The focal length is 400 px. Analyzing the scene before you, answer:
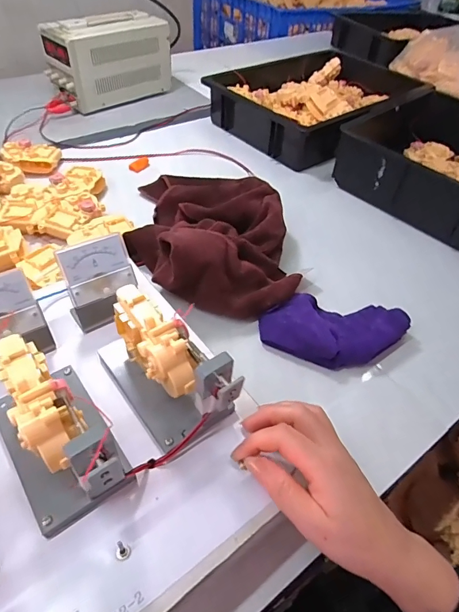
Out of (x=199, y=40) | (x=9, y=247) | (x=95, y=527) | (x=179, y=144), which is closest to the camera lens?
(x=95, y=527)

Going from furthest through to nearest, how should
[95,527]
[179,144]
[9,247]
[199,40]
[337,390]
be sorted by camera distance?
1. [199,40]
2. [179,144]
3. [9,247]
4. [337,390]
5. [95,527]

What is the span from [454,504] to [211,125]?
850mm

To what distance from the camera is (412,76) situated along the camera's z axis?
985 mm

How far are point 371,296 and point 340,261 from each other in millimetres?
70

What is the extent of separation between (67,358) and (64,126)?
0.691m

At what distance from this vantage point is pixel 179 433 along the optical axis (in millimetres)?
321

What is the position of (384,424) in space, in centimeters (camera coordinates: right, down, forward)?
(16.9, 12.9, 43.2)

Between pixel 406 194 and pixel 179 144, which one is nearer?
pixel 406 194

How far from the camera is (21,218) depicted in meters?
0.568

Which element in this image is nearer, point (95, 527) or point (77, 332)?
point (95, 527)

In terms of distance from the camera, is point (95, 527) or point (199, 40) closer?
point (95, 527)

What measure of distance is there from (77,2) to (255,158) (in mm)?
1845

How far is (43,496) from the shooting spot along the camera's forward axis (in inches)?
11.01

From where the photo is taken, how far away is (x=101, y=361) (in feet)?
1.206

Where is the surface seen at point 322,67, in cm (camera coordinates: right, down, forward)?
(24.0, -61.7, 102.6)

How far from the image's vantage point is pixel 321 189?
0.725m

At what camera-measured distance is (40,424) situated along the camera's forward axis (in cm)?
24.3

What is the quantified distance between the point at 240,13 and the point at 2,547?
1.861 m

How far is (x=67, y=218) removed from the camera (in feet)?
1.907

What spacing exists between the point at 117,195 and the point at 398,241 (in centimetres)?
47.7

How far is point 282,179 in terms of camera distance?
30.29 inches

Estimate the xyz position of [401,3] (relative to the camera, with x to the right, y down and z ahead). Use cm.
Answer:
(76.2, -134.1, 175.8)
